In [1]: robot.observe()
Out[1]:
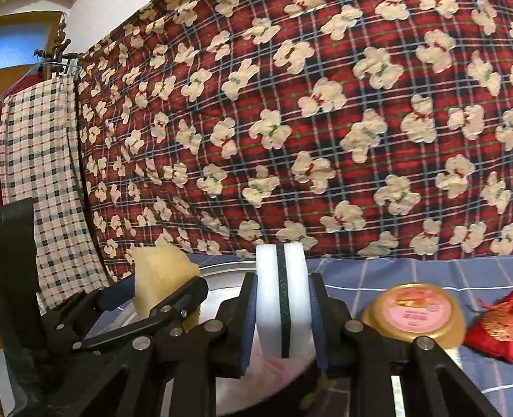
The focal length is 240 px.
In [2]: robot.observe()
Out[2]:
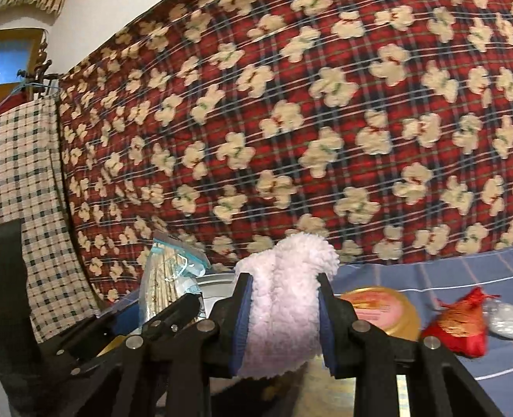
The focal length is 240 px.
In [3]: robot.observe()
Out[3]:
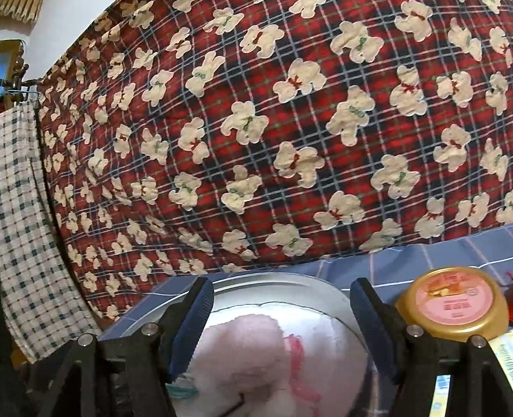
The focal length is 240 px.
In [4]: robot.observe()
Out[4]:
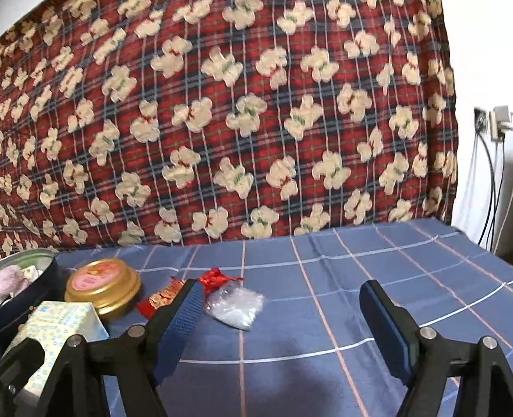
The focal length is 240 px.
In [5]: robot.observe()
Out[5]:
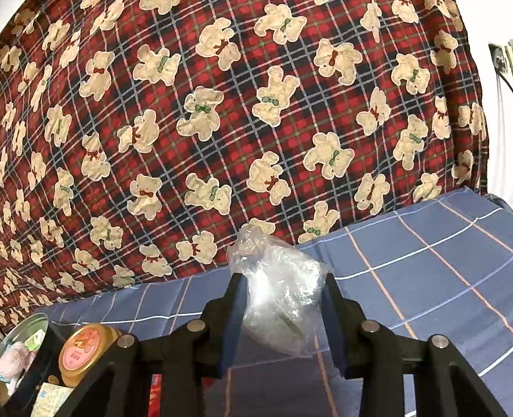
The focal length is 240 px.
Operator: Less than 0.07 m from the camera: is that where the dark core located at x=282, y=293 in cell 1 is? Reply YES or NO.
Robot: NO.
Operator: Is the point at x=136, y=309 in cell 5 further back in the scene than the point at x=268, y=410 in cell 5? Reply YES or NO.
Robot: YES.
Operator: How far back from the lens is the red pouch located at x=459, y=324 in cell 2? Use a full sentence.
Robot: Looking through the camera, the red pouch located at x=459, y=324 in cell 2 is about 0.166 m away.
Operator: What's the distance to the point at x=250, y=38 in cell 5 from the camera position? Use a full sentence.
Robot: The depth at the point at x=250, y=38 in cell 5 is 0.270 m.
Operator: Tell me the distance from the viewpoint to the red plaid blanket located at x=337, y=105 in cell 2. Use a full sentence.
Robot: The red plaid blanket located at x=337, y=105 in cell 2 has a depth from the camera of 0.350 m.
